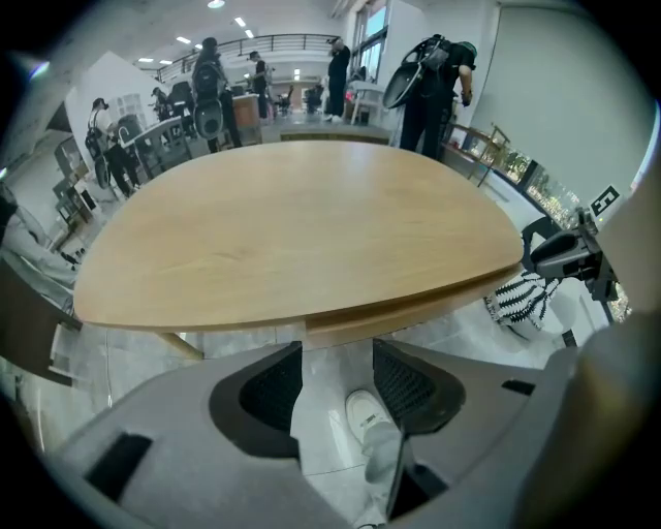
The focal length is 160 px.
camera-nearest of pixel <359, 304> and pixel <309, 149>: Pixel <359, 304>.
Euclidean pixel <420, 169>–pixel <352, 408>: 64.2 cm.
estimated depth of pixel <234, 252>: 12.1 cm.
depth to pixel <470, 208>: 21.7 cm.
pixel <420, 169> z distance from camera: 30.4 cm.
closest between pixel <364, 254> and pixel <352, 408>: Pixel <364, 254>.
